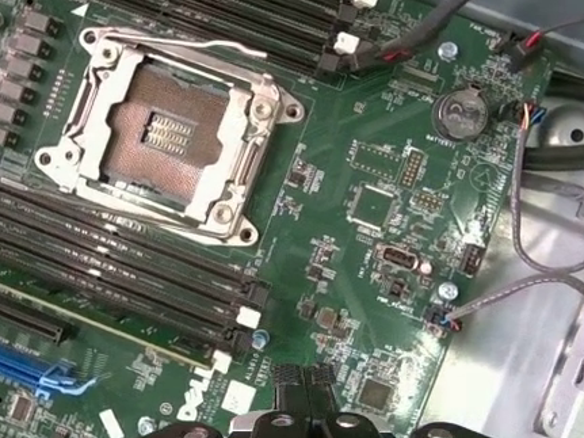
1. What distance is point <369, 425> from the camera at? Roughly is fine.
about 0.11 m
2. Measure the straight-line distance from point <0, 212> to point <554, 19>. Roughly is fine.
about 0.24 m
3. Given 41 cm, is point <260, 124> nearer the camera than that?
yes
